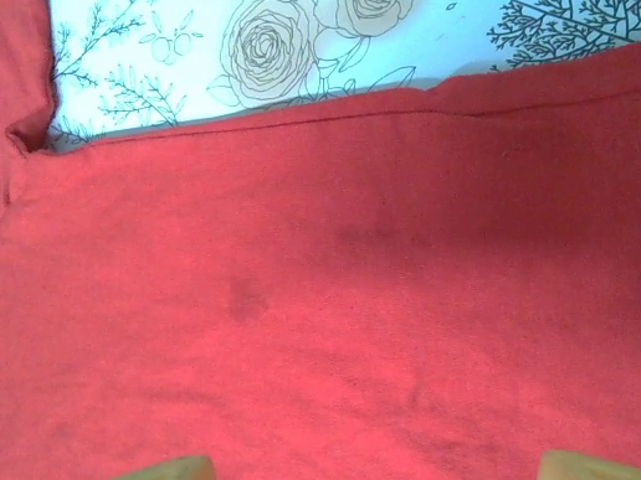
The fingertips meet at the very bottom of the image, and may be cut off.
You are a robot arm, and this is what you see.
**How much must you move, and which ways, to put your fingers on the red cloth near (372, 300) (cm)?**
0.0 centimetres to the left, 0.2 centimetres up and 7.2 centimetres forward to reach the red cloth.

